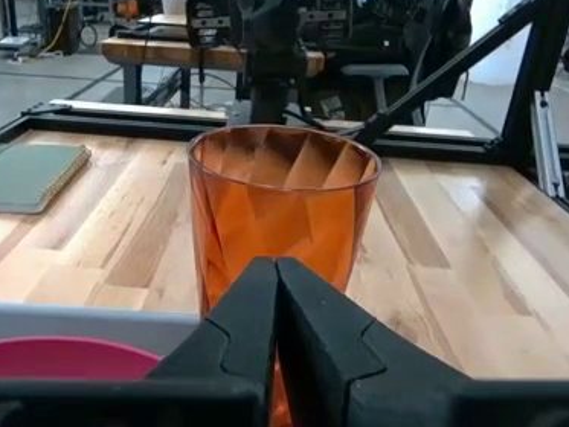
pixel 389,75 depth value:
199.0cm
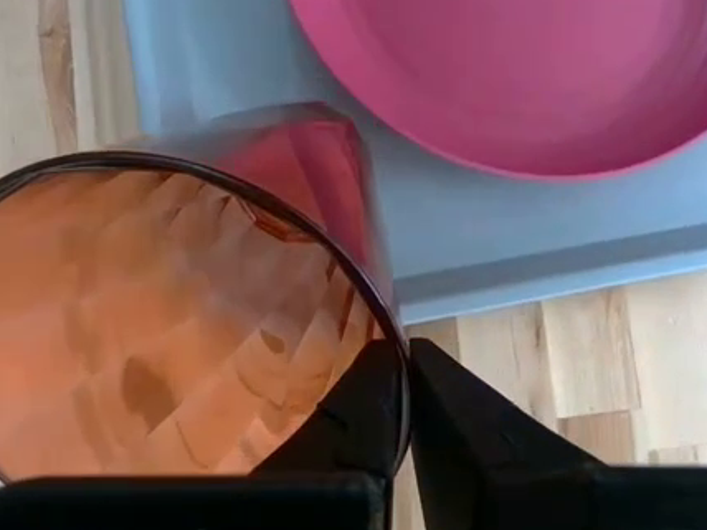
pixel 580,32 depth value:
27.5cm
